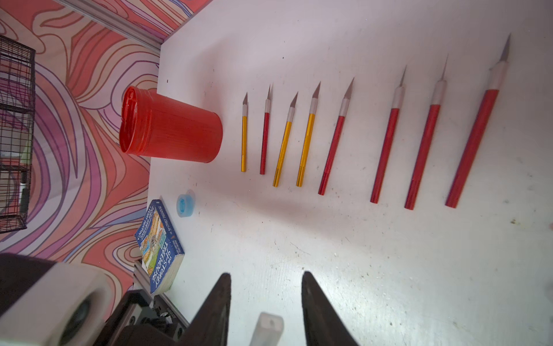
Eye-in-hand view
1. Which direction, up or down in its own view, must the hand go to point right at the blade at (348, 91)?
up
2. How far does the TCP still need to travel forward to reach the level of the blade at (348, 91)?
19.3 cm
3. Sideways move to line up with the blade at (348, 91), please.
right by 9.9 cm
